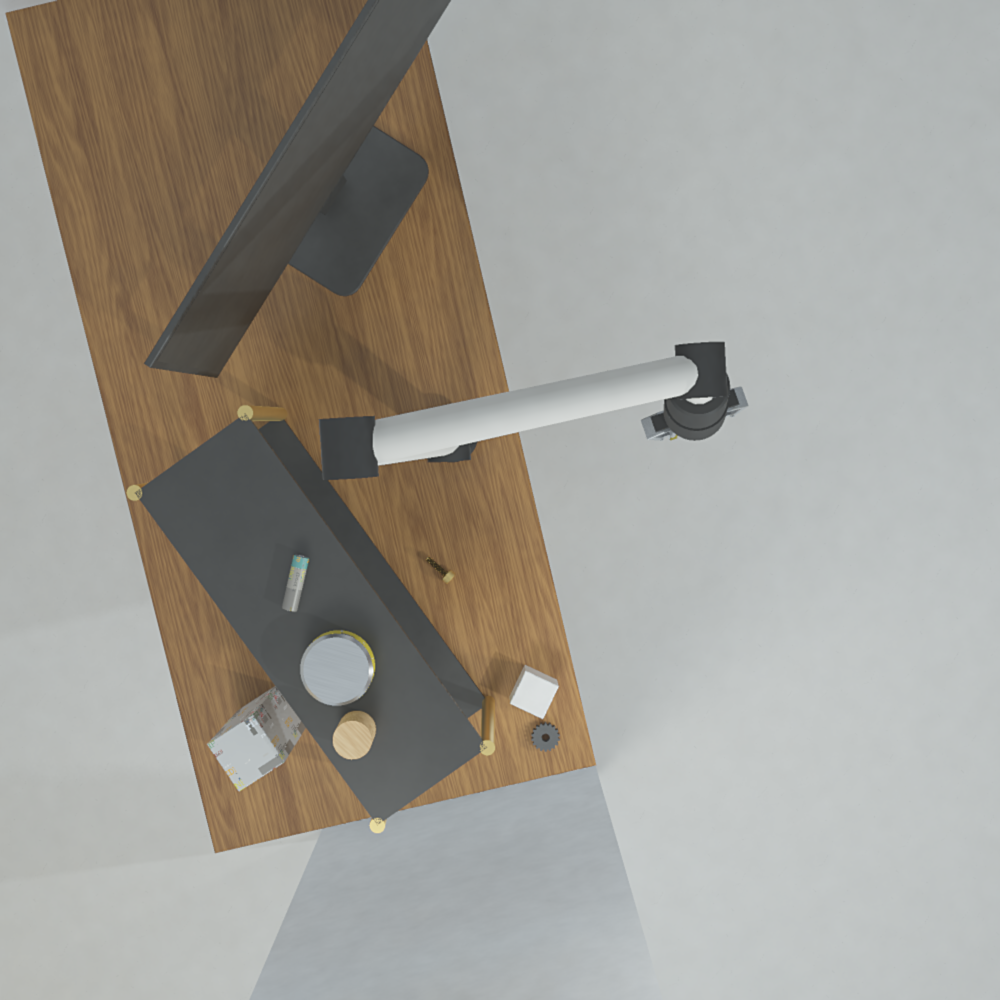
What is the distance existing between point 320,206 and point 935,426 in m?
1.50

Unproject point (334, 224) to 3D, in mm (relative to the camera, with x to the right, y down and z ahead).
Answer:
(-224, -374, 1896)

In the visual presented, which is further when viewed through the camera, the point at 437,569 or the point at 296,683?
the point at 437,569

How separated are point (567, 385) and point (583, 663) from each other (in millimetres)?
1457

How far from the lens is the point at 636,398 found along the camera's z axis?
1455 mm

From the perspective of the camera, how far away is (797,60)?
2.74 meters

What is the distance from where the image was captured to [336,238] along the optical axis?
74.67 inches

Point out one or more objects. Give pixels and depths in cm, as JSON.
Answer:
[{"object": "cylinder", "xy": [354, 735], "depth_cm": 161.4}, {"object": "monitor", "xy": [312, 189], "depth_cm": 167.6}]

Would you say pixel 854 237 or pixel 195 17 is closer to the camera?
pixel 195 17

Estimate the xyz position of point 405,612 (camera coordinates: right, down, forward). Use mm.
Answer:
(-130, 155, 1926)

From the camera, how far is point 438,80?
9.000 feet

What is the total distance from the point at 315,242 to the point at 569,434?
0.99 m

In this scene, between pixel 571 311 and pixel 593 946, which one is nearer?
pixel 593 946

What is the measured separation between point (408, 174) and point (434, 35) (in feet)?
3.17

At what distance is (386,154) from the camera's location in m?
1.89

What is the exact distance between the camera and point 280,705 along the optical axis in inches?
74.19

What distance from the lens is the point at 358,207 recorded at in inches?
74.58

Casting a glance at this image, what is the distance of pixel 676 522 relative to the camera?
2793 mm
